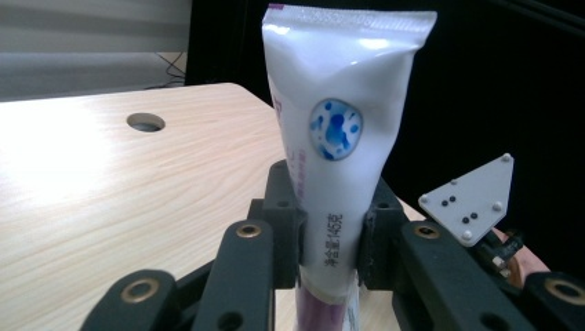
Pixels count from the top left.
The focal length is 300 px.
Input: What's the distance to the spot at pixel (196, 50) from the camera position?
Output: It's 134.3 centimetres away.
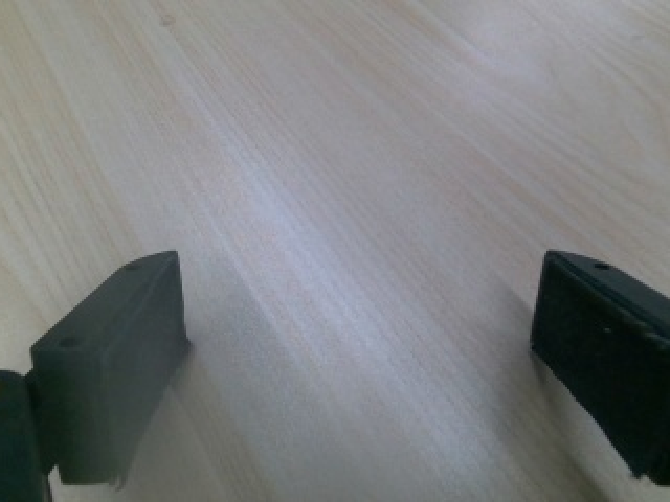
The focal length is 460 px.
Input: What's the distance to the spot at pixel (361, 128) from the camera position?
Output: It's 13.5 centimetres away.
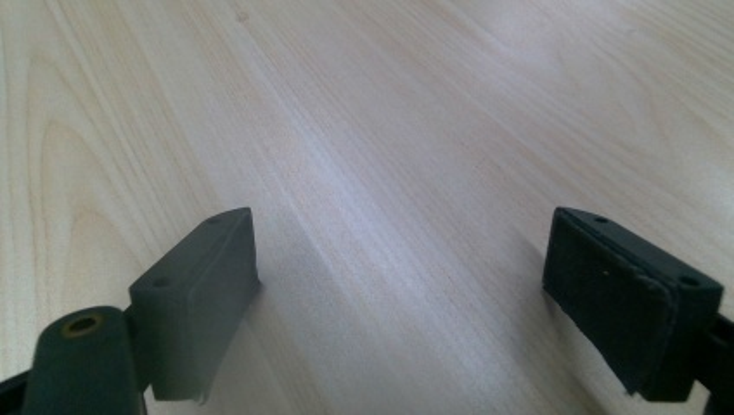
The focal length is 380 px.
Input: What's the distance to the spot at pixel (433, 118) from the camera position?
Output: It's 13.1 centimetres away.
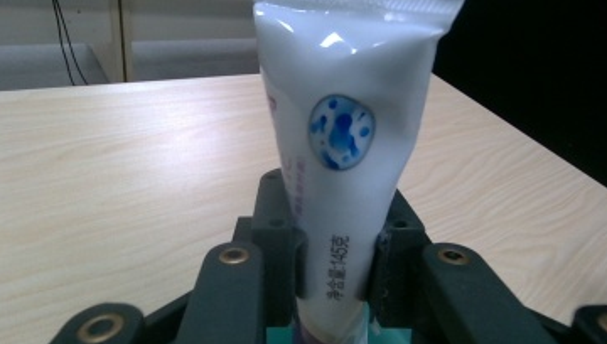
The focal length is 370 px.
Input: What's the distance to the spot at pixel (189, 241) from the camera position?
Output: It's 25.9 centimetres away.
